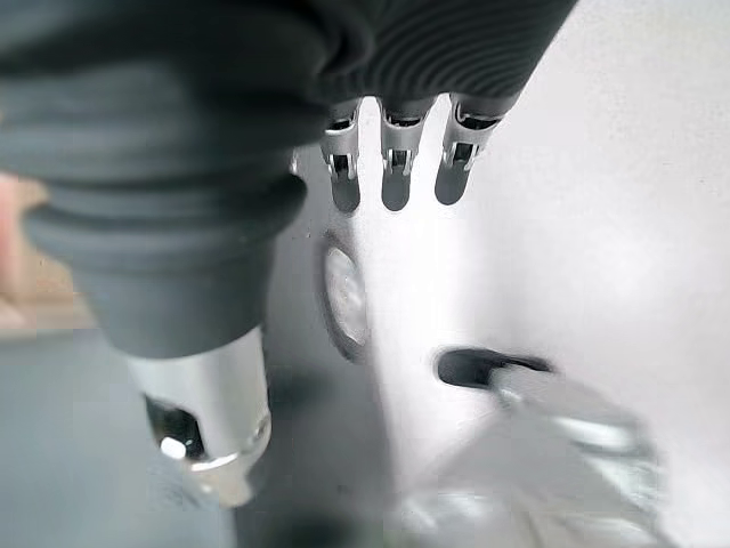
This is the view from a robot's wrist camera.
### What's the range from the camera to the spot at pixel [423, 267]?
63.1 centimetres from the camera.

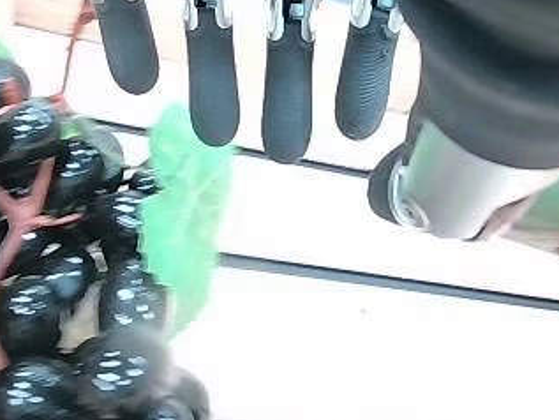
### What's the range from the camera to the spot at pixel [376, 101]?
13.7 centimetres from the camera.

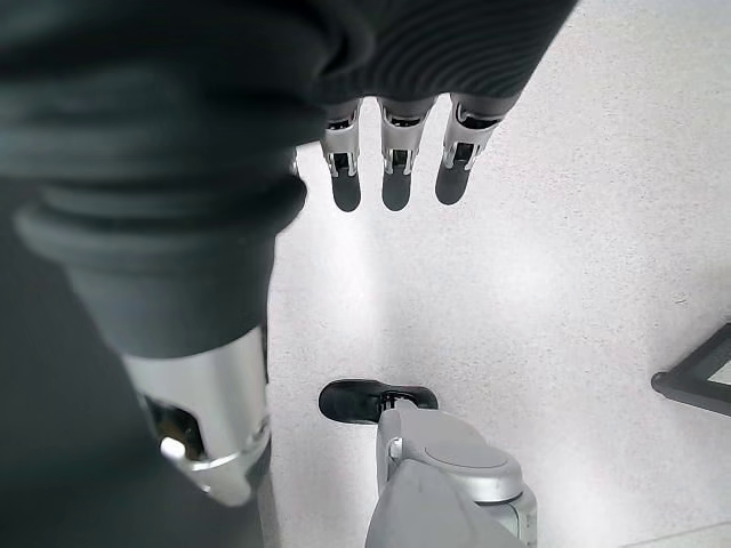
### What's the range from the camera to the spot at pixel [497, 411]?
55.2 centimetres from the camera.

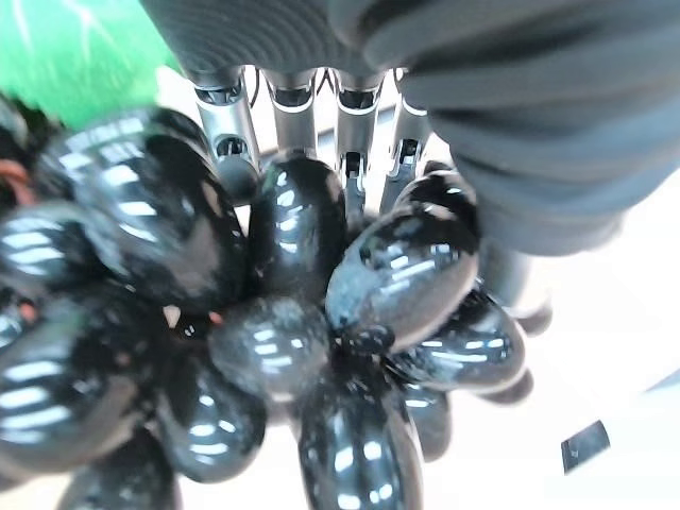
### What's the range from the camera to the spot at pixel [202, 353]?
6.8 centimetres from the camera.

